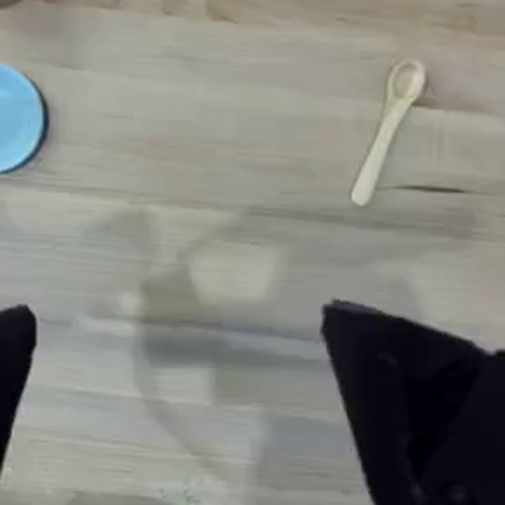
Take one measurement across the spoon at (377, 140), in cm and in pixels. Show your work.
Real size: about 11.1 cm
Edges: (350, 198), (417, 59)
Size in pixels = sqrt((417 - 350)^2 + (198 - 59)^2) = 154 px
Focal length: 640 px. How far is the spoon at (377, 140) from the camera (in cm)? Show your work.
Depth = focal length * real size / size in pixels = 640 * 11.1 / 154 = 46.1 cm
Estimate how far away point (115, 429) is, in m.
0.477
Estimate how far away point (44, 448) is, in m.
0.479
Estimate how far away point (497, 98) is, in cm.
46.1
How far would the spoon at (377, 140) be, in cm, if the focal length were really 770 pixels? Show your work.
Depth = focal length * real size / size in pixels = 770 * 11.1 / 154 = 55.5 cm
